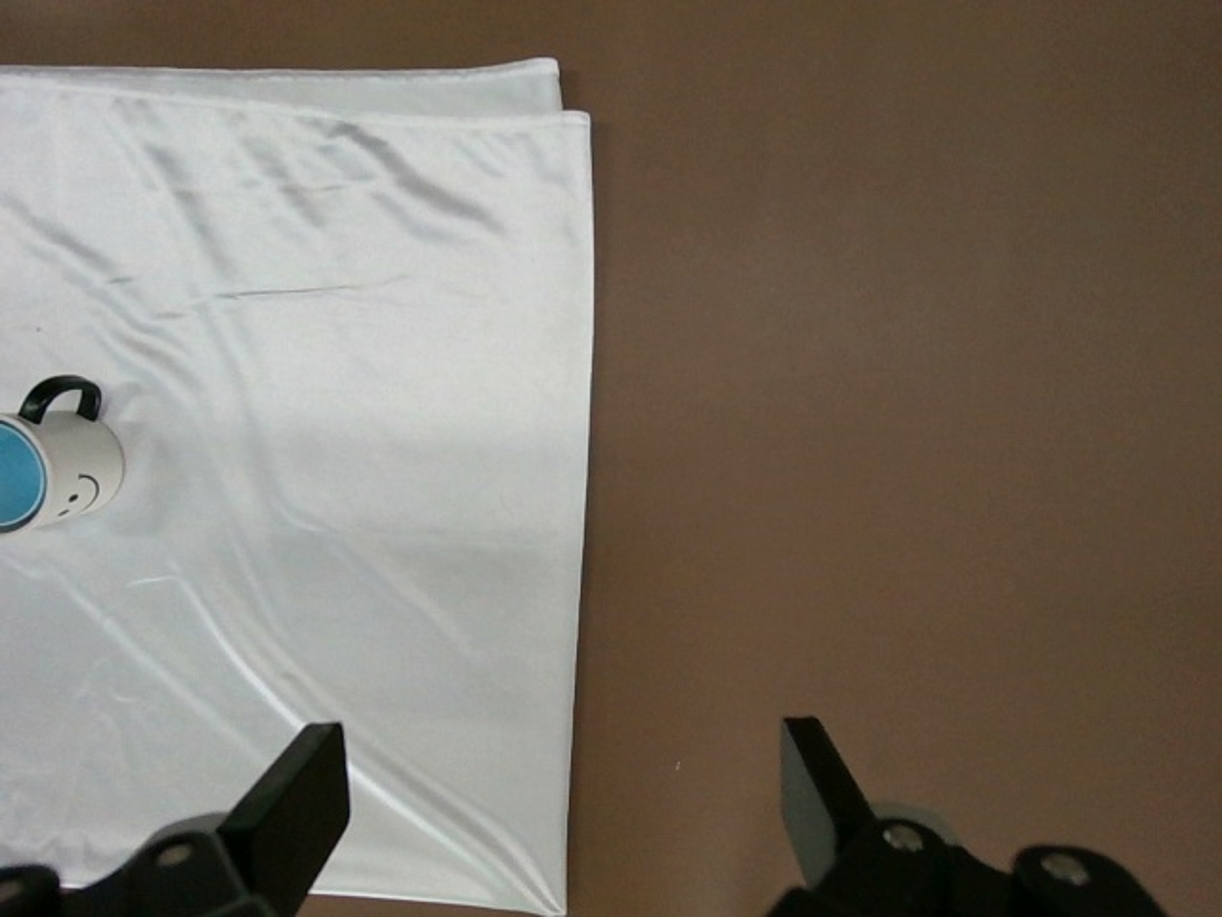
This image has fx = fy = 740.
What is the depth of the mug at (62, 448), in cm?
57.7
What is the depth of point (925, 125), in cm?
55.5
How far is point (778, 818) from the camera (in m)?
0.64
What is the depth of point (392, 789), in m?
0.65
